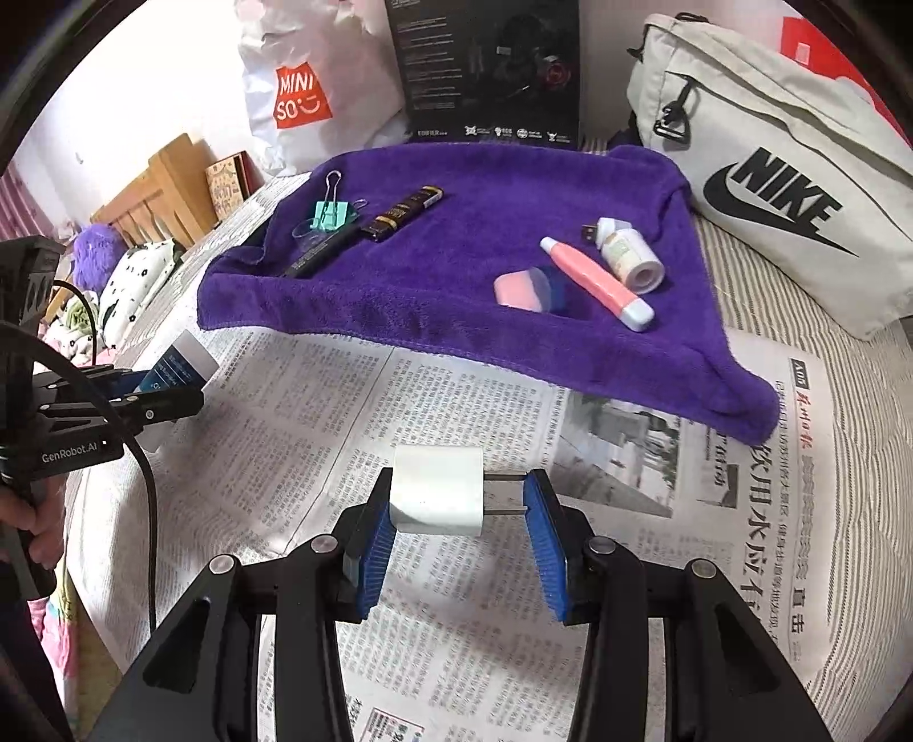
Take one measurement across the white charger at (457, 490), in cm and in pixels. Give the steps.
Physical size ≈ 2.8 cm
Edge pixels: (456, 534), (459, 446)
Apparent size = sqrt((459 - 456)^2 + (534 - 446)^2) = 88 px
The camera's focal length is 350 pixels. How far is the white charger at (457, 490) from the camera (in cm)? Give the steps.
Distance = focal length * physical size / apparent size = 350 * 2.8 / 88 = 11.1 cm
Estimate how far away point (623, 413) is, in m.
0.158
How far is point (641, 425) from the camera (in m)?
0.154
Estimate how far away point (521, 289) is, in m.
0.176
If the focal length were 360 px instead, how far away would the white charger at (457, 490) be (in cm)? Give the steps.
Distance = focal length * physical size / apparent size = 360 * 2.8 / 88 = 11.5 cm
